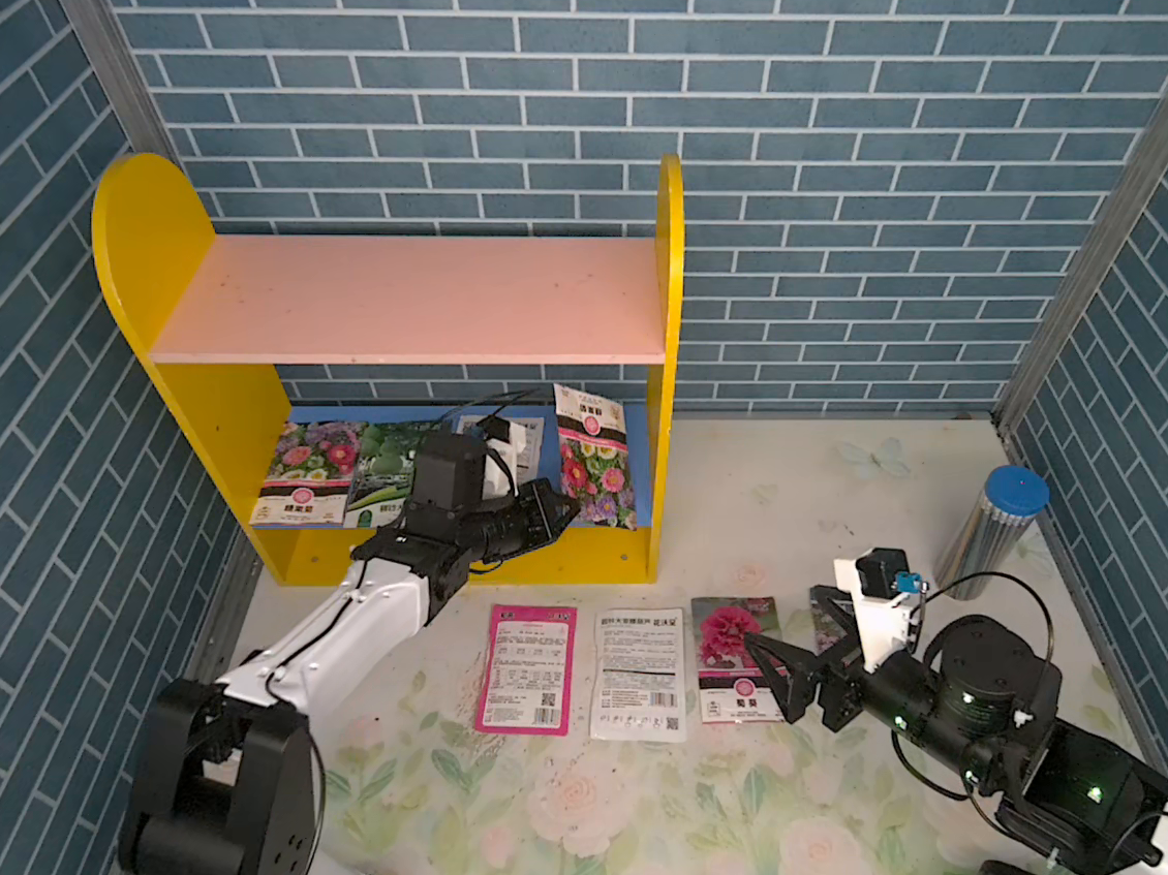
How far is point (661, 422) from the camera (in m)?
0.798
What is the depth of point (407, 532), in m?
0.690
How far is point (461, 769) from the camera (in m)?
0.876
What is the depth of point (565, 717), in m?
0.909
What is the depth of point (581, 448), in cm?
90.6
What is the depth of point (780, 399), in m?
1.260
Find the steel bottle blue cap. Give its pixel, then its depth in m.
(978, 549), 0.947 m
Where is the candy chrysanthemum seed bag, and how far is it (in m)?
(309, 481), 0.961 m
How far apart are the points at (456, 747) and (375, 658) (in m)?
0.370
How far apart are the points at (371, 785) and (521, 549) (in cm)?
33.6
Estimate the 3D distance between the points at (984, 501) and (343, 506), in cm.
76.9
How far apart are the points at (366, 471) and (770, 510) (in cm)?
56.6
